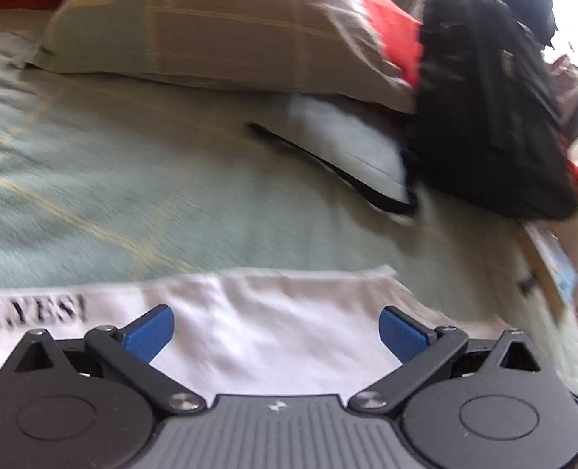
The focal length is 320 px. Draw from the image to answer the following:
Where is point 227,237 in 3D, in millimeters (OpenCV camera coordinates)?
(-42, 2, 215)

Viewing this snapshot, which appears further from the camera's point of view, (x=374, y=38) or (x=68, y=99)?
(x=374, y=38)

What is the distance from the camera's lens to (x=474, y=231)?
386mm

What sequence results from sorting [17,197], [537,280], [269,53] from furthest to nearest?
[537,280] > [269,53] > [17,197]

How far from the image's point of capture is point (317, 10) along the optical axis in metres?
0.281

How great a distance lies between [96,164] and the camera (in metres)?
0.199

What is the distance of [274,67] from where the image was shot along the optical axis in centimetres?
29.6

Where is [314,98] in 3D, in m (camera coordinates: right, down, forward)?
(0.035, -0.181, 0.395)

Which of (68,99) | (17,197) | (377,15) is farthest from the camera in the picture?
(377,15)

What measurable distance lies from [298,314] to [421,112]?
1.006 ft

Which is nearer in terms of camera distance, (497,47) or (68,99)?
(68,99)

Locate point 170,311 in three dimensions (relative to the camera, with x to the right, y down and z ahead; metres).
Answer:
(-0.051, 0.033, 0.128)

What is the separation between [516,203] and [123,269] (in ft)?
1.563

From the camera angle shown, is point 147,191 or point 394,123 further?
point 394,123

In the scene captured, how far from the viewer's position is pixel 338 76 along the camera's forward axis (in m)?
0.314

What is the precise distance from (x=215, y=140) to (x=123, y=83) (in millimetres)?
122

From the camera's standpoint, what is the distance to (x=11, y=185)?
0.508 ft

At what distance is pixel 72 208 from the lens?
0.173m

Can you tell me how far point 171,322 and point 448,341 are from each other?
4.29 inches

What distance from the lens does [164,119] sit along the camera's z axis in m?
0.256

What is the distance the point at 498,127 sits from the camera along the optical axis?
284mm

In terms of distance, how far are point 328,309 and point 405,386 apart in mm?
148

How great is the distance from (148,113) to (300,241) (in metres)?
0.178
